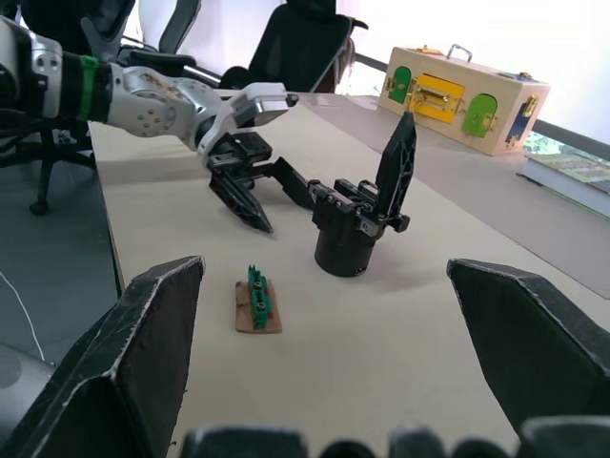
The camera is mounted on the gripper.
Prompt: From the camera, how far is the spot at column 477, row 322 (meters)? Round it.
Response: 0.09 m

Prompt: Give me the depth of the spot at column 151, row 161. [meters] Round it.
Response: 0.43 m

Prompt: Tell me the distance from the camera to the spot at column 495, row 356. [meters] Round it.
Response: 0.08 m

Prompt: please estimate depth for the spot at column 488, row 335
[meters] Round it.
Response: 0.09 m

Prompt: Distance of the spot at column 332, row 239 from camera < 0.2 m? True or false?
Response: False

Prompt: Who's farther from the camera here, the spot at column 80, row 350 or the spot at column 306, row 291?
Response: The spot at column 306, row 291

